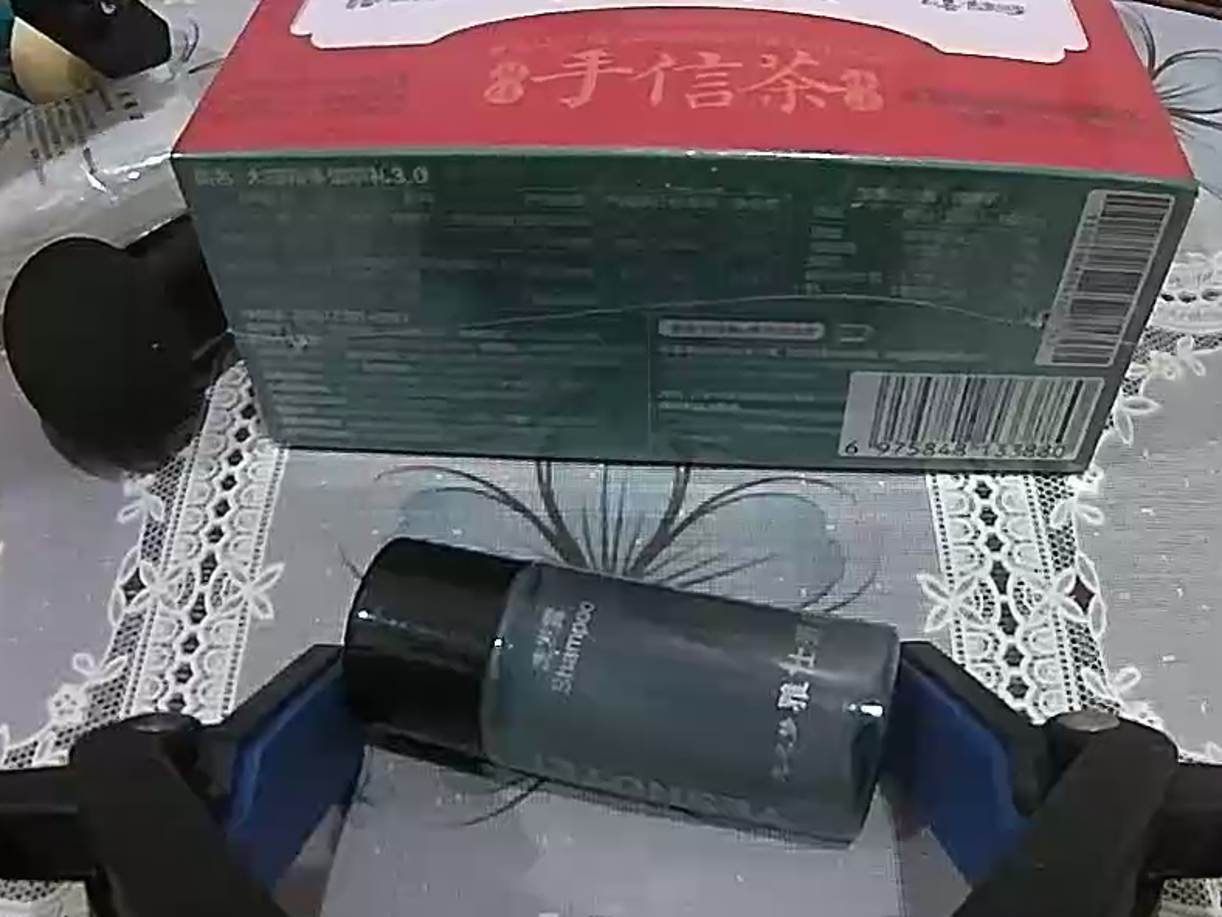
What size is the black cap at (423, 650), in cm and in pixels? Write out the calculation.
Physical size ≈ 2.3 cm
Edges: (405, 736), (445, 546)
Apparent size = √((445 − 405)² + (736 − 546)²) = 194 px
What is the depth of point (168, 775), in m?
0.083
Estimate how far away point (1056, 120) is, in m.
0.143
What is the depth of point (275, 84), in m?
0.153
